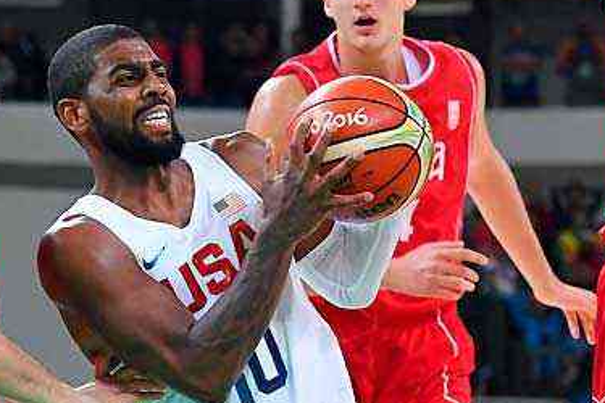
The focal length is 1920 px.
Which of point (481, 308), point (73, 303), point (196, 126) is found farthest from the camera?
point (196, 126)

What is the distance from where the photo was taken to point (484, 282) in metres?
19.7

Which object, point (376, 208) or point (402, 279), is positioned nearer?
point (376, 208)

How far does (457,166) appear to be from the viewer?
7505mm

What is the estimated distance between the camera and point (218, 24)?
2601cm

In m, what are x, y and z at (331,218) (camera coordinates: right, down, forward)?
(0.08, 0.05, 5.57)

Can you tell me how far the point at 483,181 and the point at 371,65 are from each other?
2.42ft

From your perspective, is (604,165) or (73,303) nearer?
(73,303)

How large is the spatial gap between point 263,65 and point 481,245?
3925 millimetres

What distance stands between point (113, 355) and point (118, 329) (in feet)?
0.80

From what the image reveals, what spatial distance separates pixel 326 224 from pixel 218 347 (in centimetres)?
75

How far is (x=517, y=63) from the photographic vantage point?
24.0m

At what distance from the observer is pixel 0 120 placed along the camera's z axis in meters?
22.4

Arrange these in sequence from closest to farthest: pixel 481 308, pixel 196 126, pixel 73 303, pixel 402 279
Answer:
pixel 73 303, pixel 402 279, pixel 481 308, pixel 196 126

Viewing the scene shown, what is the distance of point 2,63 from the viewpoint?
22.6 metres

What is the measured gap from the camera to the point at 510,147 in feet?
76.2

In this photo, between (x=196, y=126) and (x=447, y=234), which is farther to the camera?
(x=196, y=126)

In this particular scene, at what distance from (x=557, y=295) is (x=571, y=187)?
49.5 ft

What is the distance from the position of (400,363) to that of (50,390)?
90.9 inches

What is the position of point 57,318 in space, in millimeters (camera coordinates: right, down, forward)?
(-2812, 1341, 22008)

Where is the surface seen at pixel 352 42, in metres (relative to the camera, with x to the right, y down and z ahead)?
(0.19, -0.61, 7.39)

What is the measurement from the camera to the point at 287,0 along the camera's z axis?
24.7m

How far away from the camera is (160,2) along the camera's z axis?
26126 millimetres
